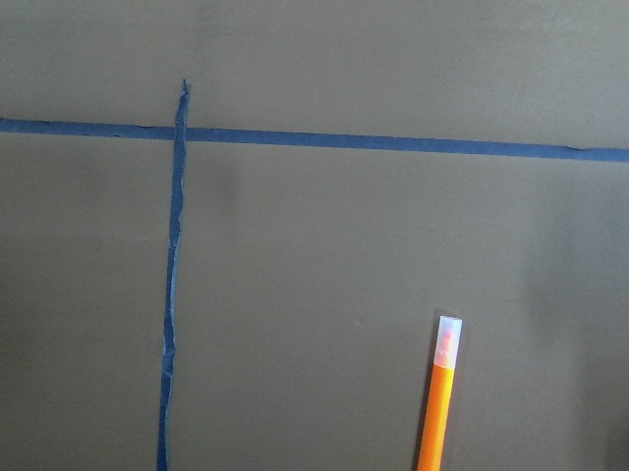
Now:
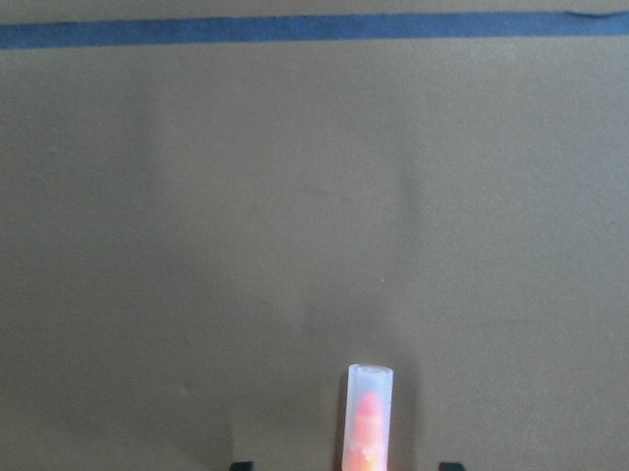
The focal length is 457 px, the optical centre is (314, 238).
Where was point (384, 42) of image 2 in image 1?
[469, 155]
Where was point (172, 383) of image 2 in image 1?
[353, 318]
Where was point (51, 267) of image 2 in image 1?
[296, 257]
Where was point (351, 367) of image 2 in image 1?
[441, 316]
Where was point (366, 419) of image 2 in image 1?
[447, 340]
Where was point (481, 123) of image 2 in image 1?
[514, 200]
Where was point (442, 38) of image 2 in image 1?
[499, 155]
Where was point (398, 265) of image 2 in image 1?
[467, 269]
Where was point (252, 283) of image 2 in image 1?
[394, 272]
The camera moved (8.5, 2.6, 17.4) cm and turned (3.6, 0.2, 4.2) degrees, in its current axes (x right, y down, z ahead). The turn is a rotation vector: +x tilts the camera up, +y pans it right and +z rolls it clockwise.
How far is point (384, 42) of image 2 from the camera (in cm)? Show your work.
Match in image 1: (469, 155)
Lens distortion: small
With the camera's turn undone = (469, 155) rotated by (-3.6, -0.2, -4.2) degrees = (460, 174)
Parallax in y = 174 - 42 = 132 px
Pixels from centre = 174 - 238 = -64 px
Depth = (focal length * move down - pixels from centre * move ahead) / parallax = (457 * 2.6 - (-64) * 17.4) / 132 = (1188.2 - (-1113.6)) / 132 = 2301.8 / 132 = 17.4 cm
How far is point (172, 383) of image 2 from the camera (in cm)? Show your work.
Match in image 1: (353, 318)
Lens distortion: small
With the camera's turn undone = (353, 318) rotated by (-3.6, -0.2, -4.2) degrees = (359, 345)
Parallax in x = 359 - 172 = 187 px
Pixels from centre = 359 - 314 = 45 px
Depth = (focal length * move right - pixels from centre * move ahead) / parallax = (457 * 8.5 - 45 * 17.4) / 187 = (3884.5 - 783) / 187 = 3101.5 / 187 = 16.6 cm
